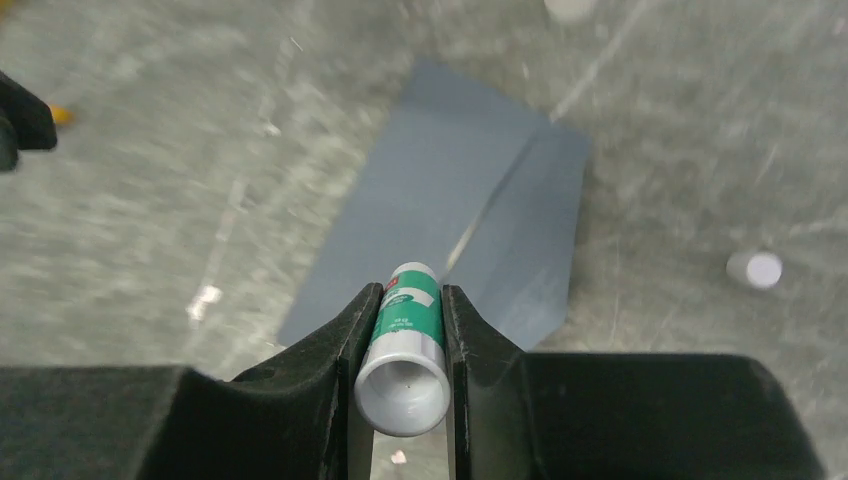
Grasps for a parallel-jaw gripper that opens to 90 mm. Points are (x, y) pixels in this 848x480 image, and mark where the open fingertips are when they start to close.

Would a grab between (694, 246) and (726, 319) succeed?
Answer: No

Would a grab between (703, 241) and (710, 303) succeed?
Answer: No

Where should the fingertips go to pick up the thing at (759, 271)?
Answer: [[743, 302], [751, 236]]

